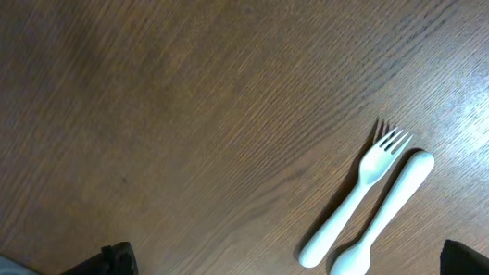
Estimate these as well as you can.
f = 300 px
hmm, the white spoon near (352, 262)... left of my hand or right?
Right.
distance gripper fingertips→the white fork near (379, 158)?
Approx. 7 inches.
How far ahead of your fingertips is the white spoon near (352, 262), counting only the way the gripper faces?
Approx. 6 inches.
